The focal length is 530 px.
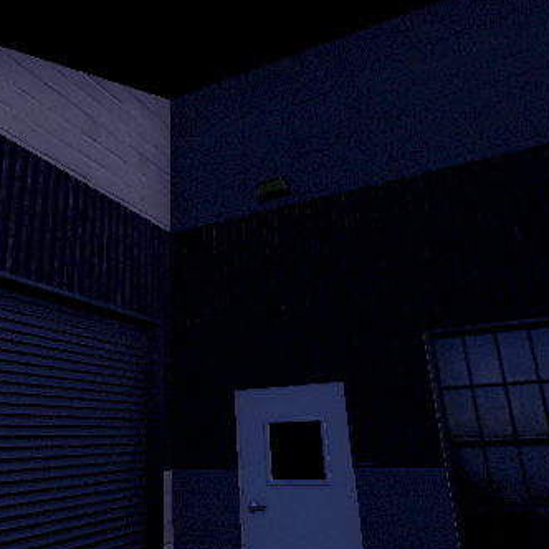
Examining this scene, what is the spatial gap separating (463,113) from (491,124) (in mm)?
380

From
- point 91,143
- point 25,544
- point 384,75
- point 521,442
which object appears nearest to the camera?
point 25,544

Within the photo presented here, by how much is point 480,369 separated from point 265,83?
516cm

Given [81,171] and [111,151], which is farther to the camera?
[111,151]

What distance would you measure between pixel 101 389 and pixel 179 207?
10.5ft

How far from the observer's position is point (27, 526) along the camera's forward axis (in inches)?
200

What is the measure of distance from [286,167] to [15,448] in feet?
16.7

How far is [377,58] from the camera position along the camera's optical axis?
7667 mm

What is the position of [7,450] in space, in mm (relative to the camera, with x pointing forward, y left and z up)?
(4985, 2634, -1716)

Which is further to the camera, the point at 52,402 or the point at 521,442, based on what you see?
the point at 521,442

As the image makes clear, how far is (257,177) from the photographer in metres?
7.93

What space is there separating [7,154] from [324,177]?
4164mm

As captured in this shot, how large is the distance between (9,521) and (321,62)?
23.5 ft

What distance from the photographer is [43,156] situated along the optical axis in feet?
19.1

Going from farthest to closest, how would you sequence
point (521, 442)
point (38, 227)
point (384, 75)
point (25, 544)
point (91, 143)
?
point (384, 75) → point (91, 143) → point (521, 442) → point (38, 227) → point (25, 544)

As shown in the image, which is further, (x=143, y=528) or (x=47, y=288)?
(x=143, y=528)

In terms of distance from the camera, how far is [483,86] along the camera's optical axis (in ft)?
23.0

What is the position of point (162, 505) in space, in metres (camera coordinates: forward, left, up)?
(6.81, 1.47, -2.95)

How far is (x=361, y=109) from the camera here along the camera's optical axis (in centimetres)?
756

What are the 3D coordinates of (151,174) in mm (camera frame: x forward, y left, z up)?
(8013, 1951, 1578)

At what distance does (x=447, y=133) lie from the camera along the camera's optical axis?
7028mm

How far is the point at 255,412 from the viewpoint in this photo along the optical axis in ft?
23.4

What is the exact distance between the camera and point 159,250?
7.88 m
